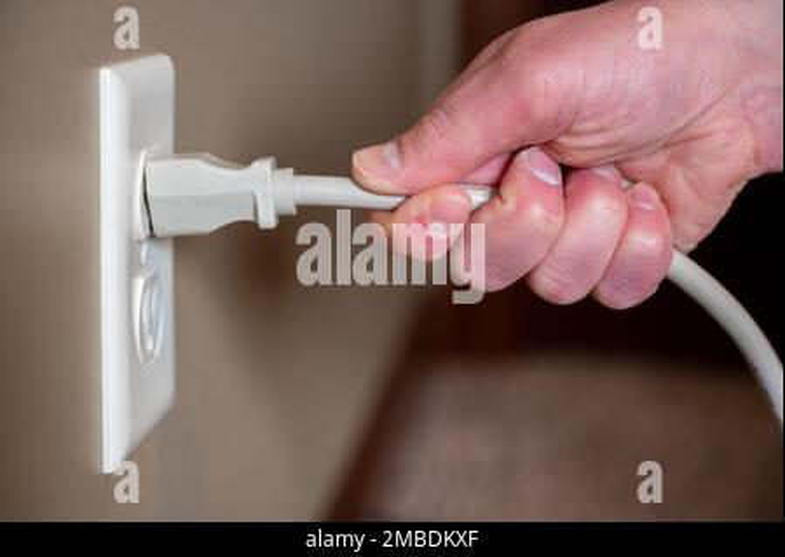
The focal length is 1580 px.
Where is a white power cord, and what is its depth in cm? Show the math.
Position in the image: (281, 191)
Opposite edges: (145, 170), (778, 358)
Size in pixels = √((778 − 145)² + (358 − 170)²) = 660 px
True size ≈ 18.7 cm
Depth = focal length × true size / size in pixels = 1580 × 18.7 / 660 = 44.8 cm
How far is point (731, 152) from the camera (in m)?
0.588
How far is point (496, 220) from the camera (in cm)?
48.9
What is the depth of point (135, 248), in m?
0.443
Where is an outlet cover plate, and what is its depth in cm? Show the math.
Position in the image: (135, 257)
Opposite edges: (114, 470), (135, 61)
Size in pixels = √((135 − 114)² + (470 − 61)²) = 410 px
True size ≈ 11.4 cm
Depth = focal length × true size / size in pixels = 1580 × 11.4 / 410 = 43.9 cm
